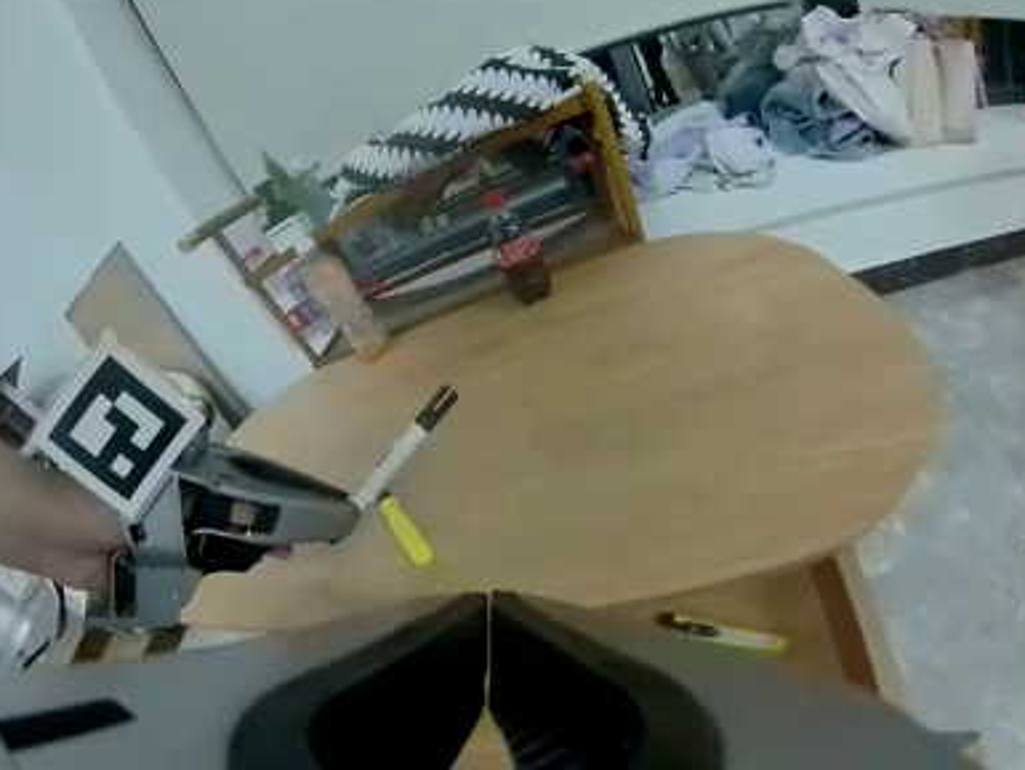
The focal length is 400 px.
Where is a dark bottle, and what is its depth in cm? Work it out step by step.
Pixel: (515, 243)
Endpoints: (496, 190), (533, 301)
Size in the image = √((533 - 496)² + (301 - 190)²) = 117 px
Actual size ≈ 15.8 cm
Distance = focal length × actual size / size in the image = 400 × 15.8 / 117 = 54.0 cm
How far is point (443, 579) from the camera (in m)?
0.297
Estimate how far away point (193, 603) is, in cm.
40.3
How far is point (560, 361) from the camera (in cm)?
44.0
